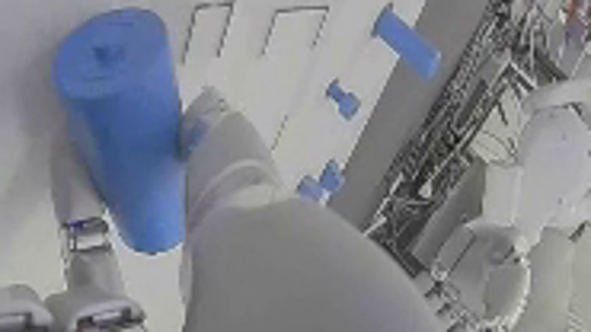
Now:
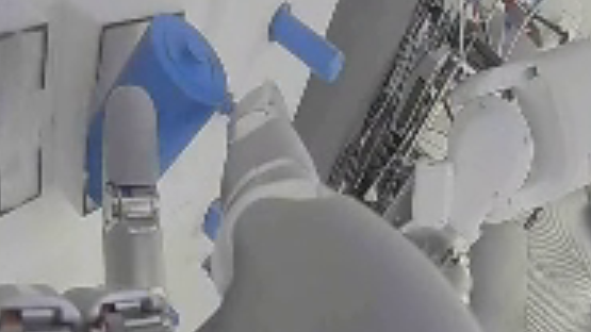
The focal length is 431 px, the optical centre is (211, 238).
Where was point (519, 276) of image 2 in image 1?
[563, 286]
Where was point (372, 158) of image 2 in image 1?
[430, 154]
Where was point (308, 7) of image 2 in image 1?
[406, 8]
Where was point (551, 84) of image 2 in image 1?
out of view
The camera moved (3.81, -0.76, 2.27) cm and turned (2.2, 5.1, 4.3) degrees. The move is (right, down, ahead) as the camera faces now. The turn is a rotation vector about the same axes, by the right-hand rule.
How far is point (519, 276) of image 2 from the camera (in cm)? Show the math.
Same point in image 1: (563, 286)
Lens distortion: too large to triangulate
Depth ≈ 86.6 cm
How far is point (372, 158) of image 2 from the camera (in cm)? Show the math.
Same point in image 1: (430, 154)
Lens distortion: too large to triangulate
Depth ≈ 76.2 cm
